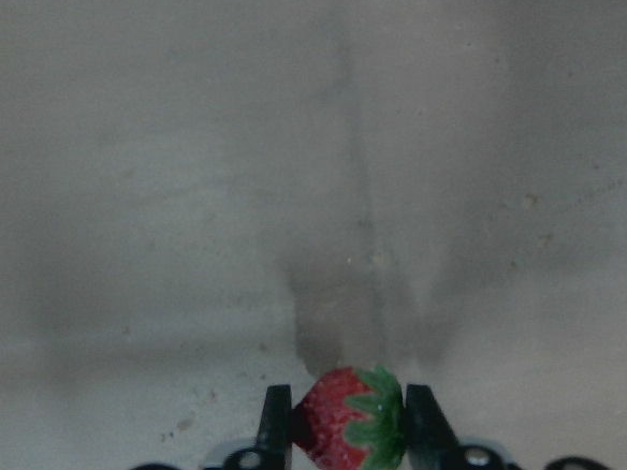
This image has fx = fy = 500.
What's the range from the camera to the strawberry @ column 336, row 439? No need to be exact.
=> Its depth is about 14 centimeters.
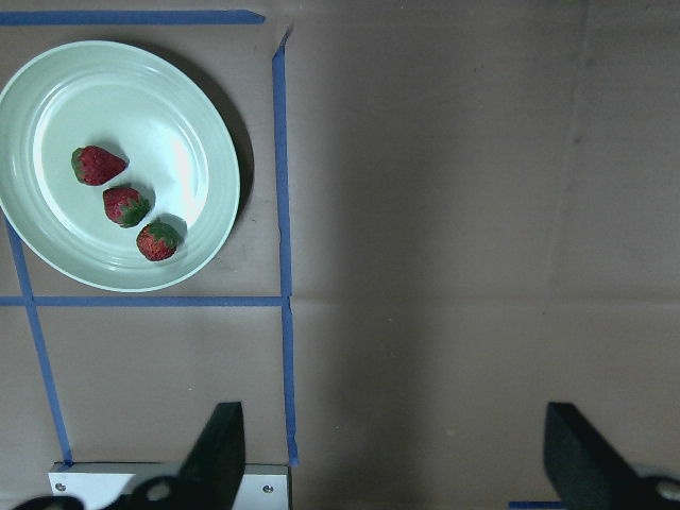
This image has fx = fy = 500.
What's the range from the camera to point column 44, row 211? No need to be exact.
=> Its depth is about 41 centimeters.
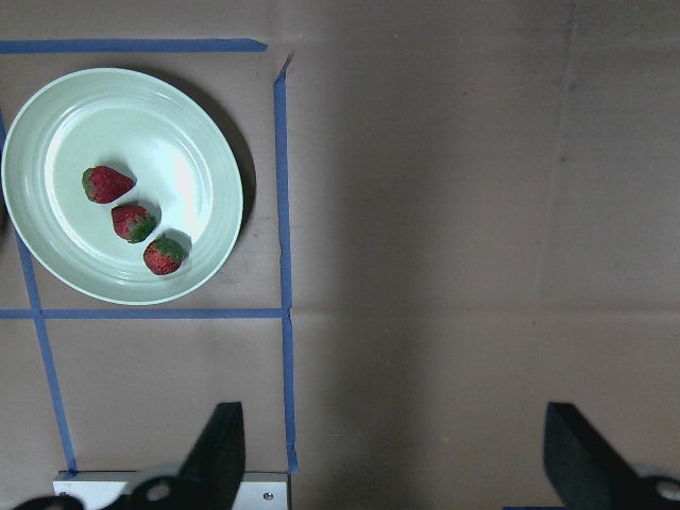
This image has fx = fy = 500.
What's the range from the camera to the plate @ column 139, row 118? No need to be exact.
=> Its depth is about 41 centimeters.
